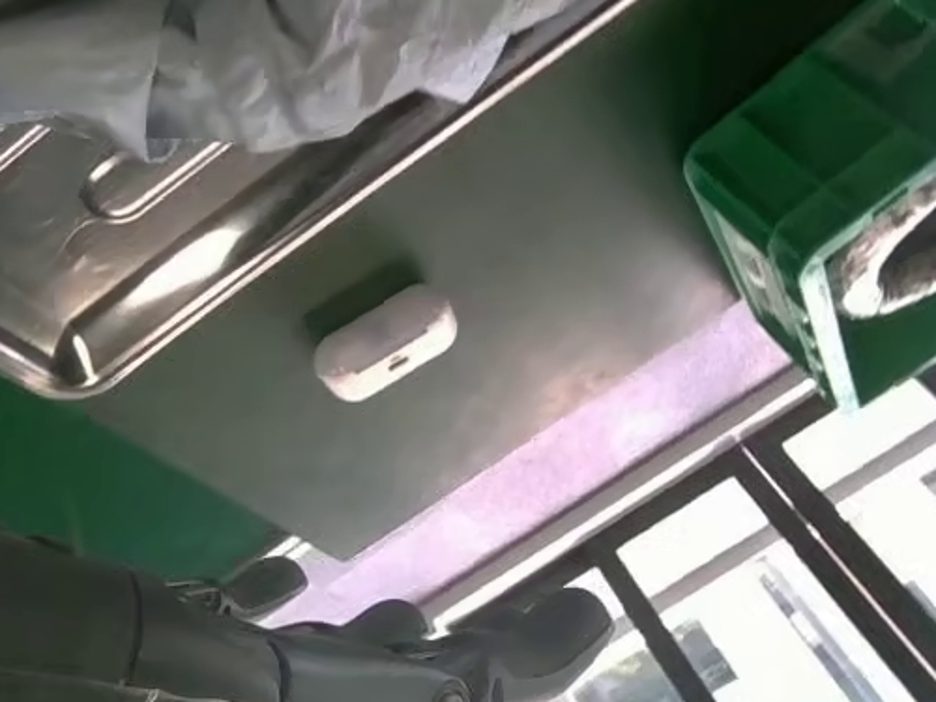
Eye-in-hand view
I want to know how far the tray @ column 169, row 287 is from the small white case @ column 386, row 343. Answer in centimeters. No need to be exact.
It comes to 18 cm.
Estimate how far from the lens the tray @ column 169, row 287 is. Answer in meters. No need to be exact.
Roughly 0.30 m.
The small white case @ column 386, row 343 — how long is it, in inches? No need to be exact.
About 3 in, I think.
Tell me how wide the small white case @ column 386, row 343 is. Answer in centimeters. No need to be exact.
4 cm, roughly.
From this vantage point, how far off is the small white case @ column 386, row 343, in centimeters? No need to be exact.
Depth: 46 cm.
